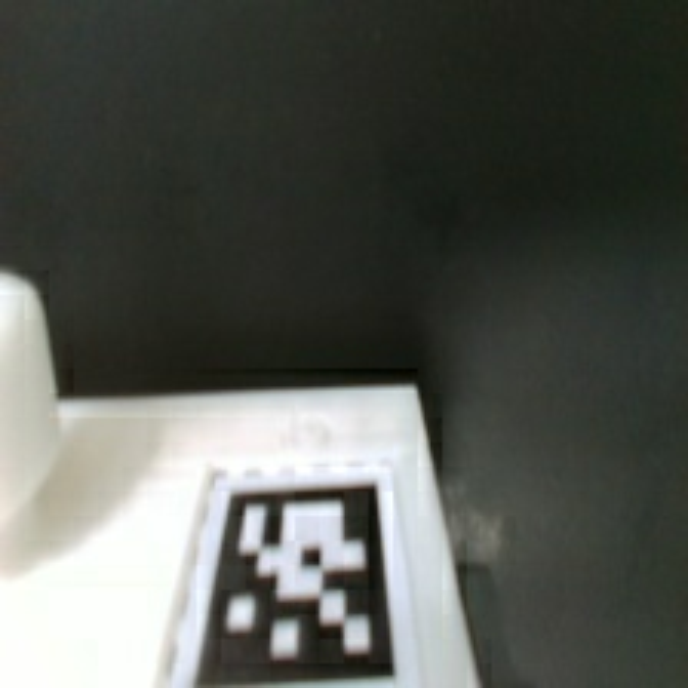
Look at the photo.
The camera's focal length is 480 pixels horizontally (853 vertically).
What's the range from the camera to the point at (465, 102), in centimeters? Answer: I'd say 8.1 centimeters.
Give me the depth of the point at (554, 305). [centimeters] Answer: About 9.0 centimeters.
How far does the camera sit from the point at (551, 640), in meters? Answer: 0.106 meters or so.
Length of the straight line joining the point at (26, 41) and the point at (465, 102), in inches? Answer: 2.8 inches or so.
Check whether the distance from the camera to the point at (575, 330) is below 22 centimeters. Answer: Yes.
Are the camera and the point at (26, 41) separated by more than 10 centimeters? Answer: No.
